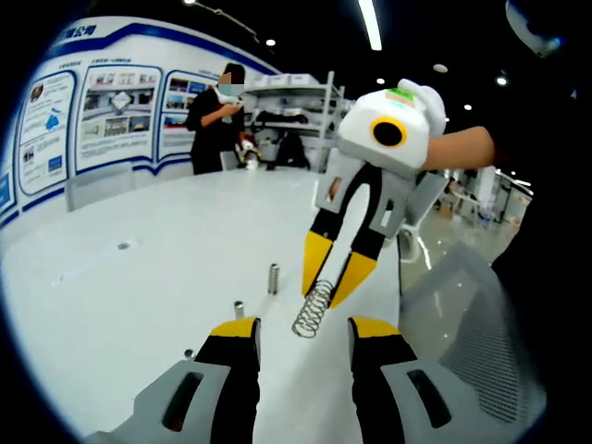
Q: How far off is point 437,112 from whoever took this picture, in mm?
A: 109 millimeters
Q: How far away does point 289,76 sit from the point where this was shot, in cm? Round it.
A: 214 centimeters
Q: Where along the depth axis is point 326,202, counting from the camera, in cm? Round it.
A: 16 centimeters
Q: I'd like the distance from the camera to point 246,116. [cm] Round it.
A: 262 centimeters
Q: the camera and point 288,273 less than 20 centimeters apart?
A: no
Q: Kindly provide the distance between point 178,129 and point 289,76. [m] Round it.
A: 1.65 meters
